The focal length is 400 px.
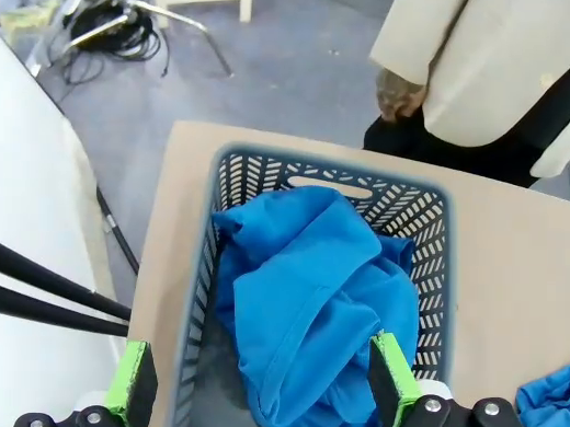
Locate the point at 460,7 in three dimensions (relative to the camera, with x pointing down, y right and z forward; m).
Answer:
(-0.310, 0.261, 0.497)

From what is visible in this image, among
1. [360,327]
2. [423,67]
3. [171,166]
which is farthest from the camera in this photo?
[423,67]

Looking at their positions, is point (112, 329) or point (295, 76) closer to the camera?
point (112, 329)

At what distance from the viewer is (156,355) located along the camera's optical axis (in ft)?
1.24

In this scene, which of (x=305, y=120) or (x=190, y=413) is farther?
(x=305, y=120)

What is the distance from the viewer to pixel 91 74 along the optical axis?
4.769ft

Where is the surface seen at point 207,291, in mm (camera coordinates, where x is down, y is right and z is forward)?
(79, -79, 394)

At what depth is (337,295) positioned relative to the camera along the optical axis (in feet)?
0.92

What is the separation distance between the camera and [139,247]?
1265mm

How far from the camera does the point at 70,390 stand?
2.478ft

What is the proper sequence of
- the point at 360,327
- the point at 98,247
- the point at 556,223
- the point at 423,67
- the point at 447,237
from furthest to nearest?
the point at 98,247 > the point at 423,67 > the point at 556,223 > the point at 447,237 > the point at 360,327

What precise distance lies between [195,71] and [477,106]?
1225 mm

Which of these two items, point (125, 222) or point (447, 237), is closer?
point (447, 237)

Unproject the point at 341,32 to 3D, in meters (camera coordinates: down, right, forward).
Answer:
(-0.843, 0.262, 1.707)

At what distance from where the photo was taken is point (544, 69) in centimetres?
47.1

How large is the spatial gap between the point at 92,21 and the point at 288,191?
1677 millimetres

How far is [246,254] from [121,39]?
5.122 ft

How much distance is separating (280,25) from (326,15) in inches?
9.64

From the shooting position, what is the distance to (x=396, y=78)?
63.0 cm

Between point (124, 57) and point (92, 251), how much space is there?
0.84m

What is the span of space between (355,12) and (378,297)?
182.9 centimetres

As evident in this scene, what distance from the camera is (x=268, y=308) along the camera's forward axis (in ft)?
0.90

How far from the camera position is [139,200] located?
1.32m
